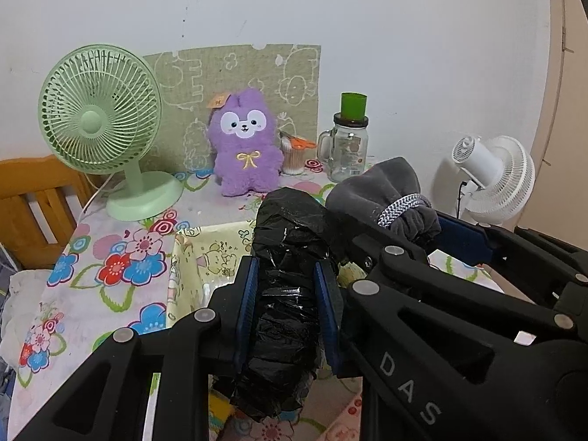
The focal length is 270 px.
### Suppose the wrist-camera picture is spun 180 degrees. Of the pouch or the green cup, which ends up closer to the image's bottom?
the green cup

### If the image were wrongly displayed as its mirror image, which way would one look from the green desk fan to find the green cup, right or left?
left

### If someone pokes the right side of the green cup from the camera's perspective, does it slide farther or closer with respect to the purple plush toy?
closer

### After rotating the frame by 180°, which direction from the purple plush toy, left or right, would you look to find the pouch?
left

### For a person standing where the camera is and facing the same way, which hand, left or right, is farther from the green desk fan?
right

